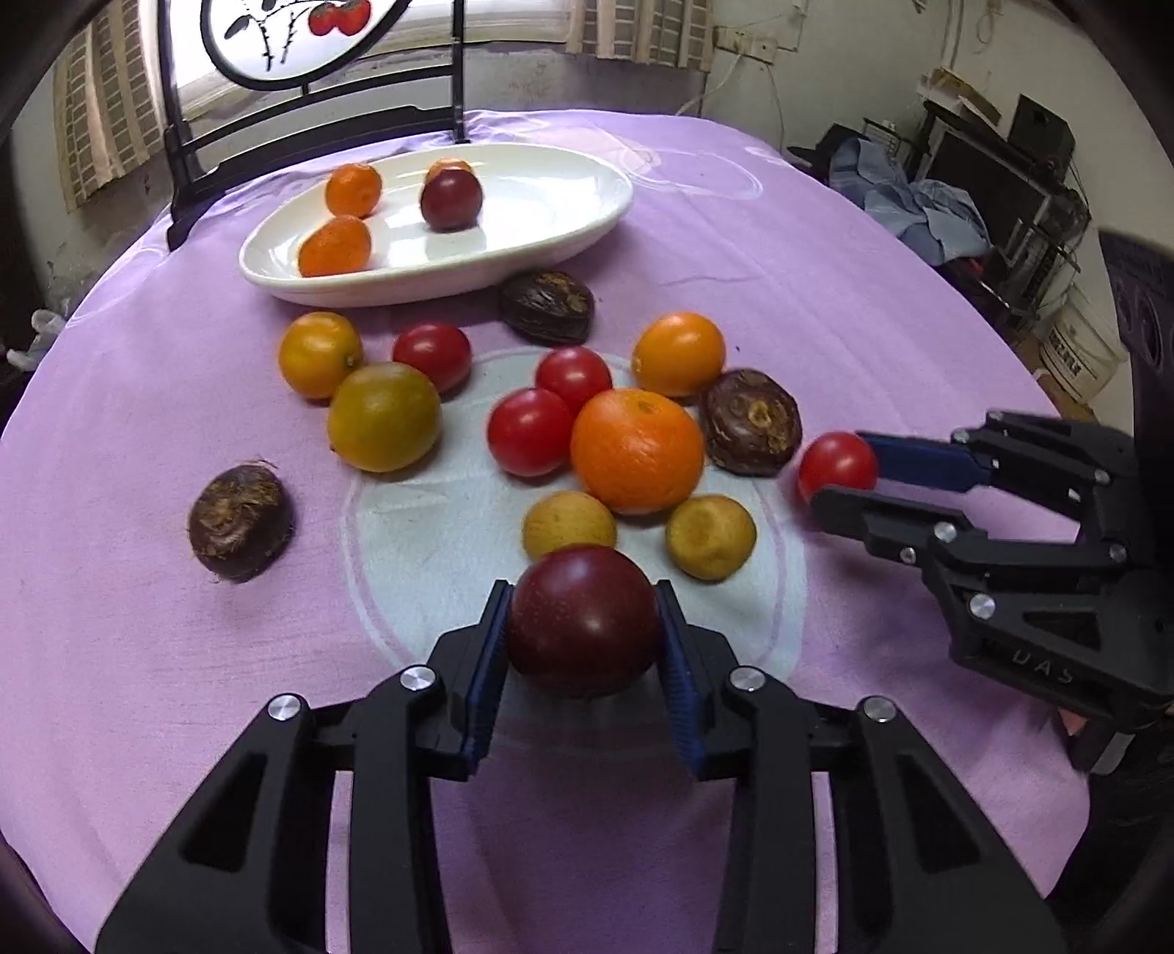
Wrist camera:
What's the dark purple plum's width? A rough figure will do.
approximately 3 centimeters
What is the depth value of the white oval dish? A rough figure will do.
approximately 23 centimeters
Estimate depth: the dark purple plum. A rough figure will do.
approximately 9 centimeters
Could you estimate how far the lilac cloth is from the camera? A rough figure will do.
approximately 31 centimeters
